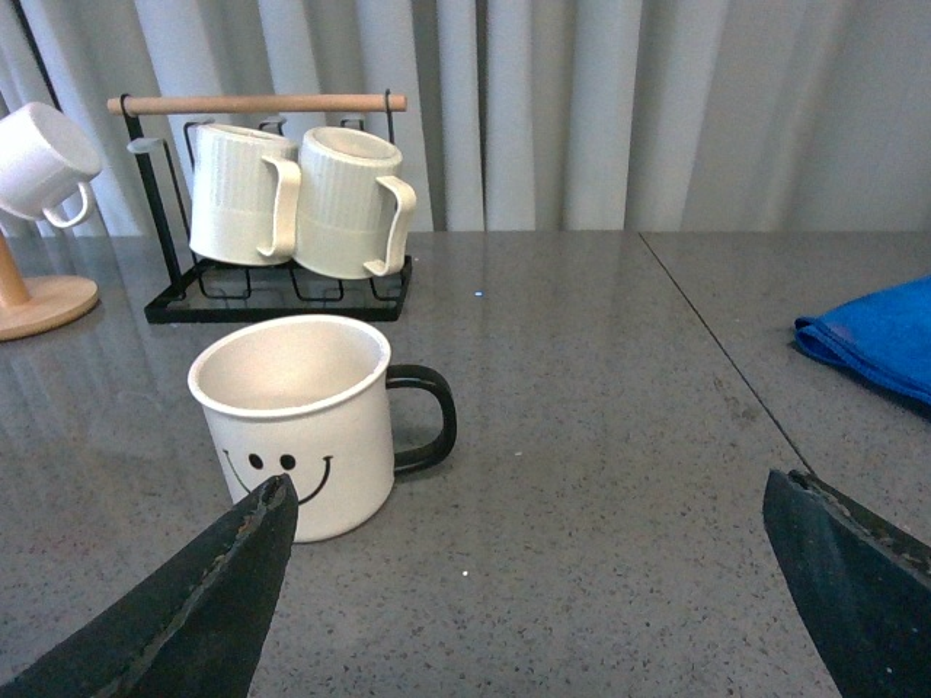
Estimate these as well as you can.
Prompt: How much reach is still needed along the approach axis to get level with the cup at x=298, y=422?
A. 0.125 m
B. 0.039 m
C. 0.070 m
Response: A

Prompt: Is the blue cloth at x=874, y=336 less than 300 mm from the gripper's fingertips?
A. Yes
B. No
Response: B

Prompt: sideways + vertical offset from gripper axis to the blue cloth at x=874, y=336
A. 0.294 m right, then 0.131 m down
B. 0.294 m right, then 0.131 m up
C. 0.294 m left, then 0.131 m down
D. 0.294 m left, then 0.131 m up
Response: A

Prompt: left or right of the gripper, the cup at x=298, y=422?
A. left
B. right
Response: A

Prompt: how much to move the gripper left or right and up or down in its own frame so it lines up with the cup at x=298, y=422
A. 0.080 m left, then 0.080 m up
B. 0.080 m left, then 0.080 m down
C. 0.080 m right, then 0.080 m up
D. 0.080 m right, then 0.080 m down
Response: B

